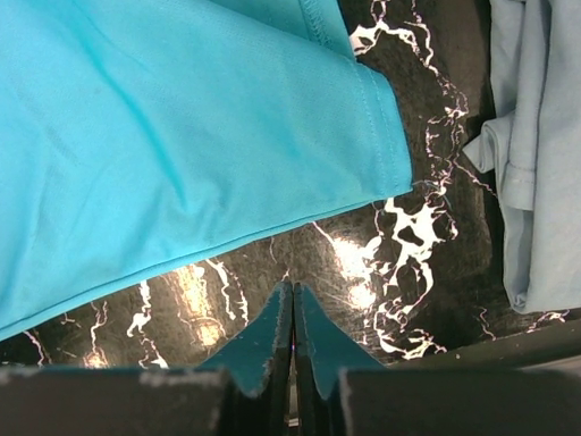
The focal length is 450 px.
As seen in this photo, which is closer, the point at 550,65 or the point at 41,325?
the point at 550,65

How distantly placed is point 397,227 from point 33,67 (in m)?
0.23

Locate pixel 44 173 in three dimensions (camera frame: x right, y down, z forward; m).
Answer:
(-0.150, -0.027, 0.273)

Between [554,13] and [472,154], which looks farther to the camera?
[472,154]

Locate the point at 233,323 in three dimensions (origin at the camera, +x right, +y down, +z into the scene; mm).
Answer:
(-39, 72, 302)

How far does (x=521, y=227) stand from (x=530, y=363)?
0.11m

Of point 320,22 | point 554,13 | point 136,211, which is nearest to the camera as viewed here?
point 554,13

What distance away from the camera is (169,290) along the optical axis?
29.7 centimetres

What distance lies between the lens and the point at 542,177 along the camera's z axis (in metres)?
0.23

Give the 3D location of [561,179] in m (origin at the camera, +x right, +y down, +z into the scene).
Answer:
(0.145, -0.020, 0.235)

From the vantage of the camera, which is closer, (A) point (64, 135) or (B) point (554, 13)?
(B) point (554, 13)

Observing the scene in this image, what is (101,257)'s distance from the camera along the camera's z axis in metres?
0.29

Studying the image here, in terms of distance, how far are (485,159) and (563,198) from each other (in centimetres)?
4.6

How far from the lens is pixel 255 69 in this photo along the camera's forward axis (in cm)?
23.6

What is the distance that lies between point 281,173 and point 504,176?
125 millimetres

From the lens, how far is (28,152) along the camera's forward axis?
27.0 cm

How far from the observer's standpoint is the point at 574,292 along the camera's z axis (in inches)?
10.24

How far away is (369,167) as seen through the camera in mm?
244

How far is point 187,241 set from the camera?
0.28 meters

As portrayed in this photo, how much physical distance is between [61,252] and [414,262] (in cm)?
22.9

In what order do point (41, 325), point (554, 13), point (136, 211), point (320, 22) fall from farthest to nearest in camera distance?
point (41, 325), point (136, 211), point (320, 22), point (554, 13)

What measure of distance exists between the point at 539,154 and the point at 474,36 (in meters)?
0.07

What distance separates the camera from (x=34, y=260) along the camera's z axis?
0.29 m
